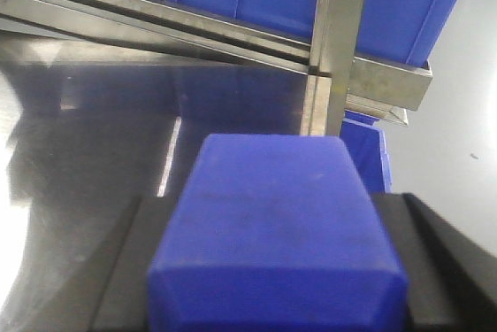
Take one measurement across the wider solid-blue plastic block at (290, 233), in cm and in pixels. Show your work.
Real size ≈ 3.9 cm
Edge pixels: (165, 233), (385, 233)
Size in the image = 385 - 165 = 220 px
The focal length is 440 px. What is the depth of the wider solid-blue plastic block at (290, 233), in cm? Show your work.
Distance = focal length · real size / size in the image = 440 · 3.9 / 220 = 7.8 cm
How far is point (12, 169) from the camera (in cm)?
43.3
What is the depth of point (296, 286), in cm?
6.9
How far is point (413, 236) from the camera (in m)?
0.095
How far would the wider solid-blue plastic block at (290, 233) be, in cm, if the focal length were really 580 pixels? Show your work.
Distance = focal length · real size / size in the image = 580 · 3.9 / 220 = 10.3 cm
